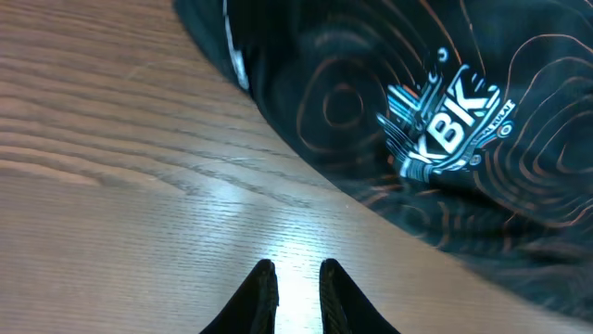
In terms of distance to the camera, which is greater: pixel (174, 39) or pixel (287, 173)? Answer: Pixel (287, 173)
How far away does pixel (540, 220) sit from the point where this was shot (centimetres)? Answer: Approximately 24.4cm
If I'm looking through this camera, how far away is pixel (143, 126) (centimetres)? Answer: Approximately 20.5cm
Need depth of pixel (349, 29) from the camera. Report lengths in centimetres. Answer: Approximately 18.8cm
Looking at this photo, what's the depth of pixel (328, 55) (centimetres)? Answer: Approximately 19.4cm
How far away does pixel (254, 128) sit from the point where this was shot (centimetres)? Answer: Approximately 21.0cm
